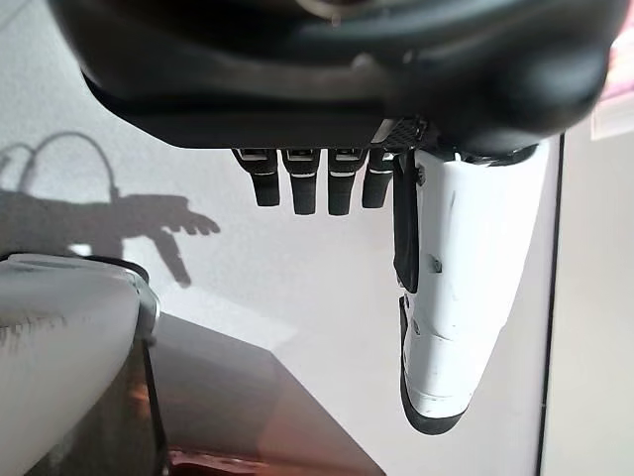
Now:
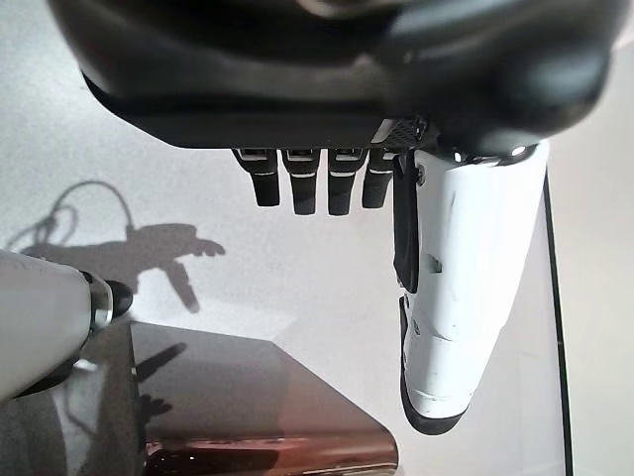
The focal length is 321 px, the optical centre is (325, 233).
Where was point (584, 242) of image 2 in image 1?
[603, 309]
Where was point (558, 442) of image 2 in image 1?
out of view
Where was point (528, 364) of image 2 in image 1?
[524, 423]
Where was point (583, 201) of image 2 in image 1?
[609, 267]
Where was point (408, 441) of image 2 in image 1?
out of view
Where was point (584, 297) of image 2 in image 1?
[594, 365]
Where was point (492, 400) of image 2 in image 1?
[482, 454]
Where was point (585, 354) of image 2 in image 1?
[585, 424]
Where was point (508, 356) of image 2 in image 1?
[506, 411]
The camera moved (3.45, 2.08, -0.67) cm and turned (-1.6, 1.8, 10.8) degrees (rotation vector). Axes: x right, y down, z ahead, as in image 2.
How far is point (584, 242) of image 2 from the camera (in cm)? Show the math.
In image 1: (603, 309)
Lens distortion: small
Corrected for the turn = (603, 309) rotated by (1.6, -1.8, -10.8) degrees = (593, 247)
Parallax in x = 593 - 584 = 9 px, too small to triangulate
Depth ≈ 136.3 cm
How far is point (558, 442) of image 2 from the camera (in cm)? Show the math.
In image 1: out of view, so can't triangulate
Depth ≈ 125.3 cm
